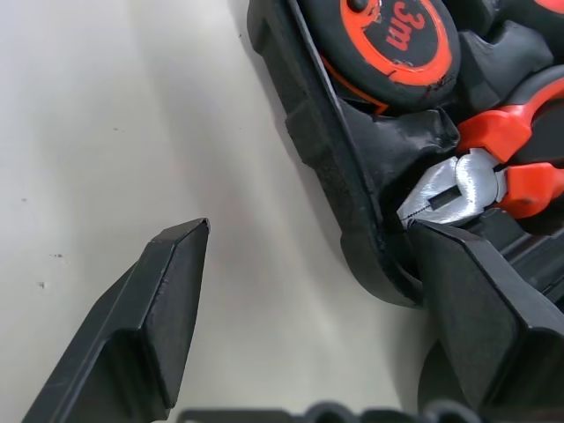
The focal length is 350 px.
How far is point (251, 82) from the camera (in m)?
0.122
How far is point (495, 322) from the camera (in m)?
0.065
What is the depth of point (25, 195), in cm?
9.2
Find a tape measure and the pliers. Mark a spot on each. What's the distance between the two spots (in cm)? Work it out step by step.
Tape measure: pixel (392, 50), depth: about 11.1 cm
Pliers: pixel (464, 184), depth: about 11.4 cm
Gap in the image plane: about 4.9 cm
Depth gap = 11.4 - 11.1 = 0.3 cm
Total distance = sqrt(gap in the image plane^2 + depth gap^2) = sqrt(4.9^2 + 0.3^2) = 4.9 cm
